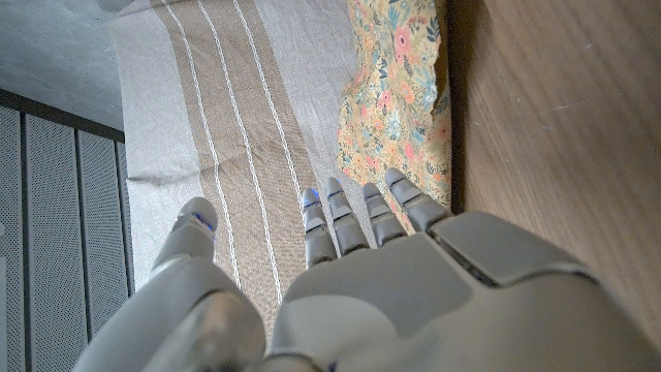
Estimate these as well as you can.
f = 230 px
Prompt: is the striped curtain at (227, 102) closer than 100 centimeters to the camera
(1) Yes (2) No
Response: 1

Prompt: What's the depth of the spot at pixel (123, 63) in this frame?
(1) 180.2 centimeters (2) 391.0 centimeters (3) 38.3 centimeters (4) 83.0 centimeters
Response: 4

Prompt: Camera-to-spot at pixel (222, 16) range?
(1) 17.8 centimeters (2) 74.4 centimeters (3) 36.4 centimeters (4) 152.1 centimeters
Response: 2

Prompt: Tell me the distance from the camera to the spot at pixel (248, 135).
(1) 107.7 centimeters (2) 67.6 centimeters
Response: 2

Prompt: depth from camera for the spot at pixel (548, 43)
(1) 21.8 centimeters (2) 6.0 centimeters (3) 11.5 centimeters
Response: 3

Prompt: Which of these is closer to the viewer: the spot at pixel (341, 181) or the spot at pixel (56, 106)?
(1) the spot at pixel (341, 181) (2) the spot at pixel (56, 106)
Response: 1

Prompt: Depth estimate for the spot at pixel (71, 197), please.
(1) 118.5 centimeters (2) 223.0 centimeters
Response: 1

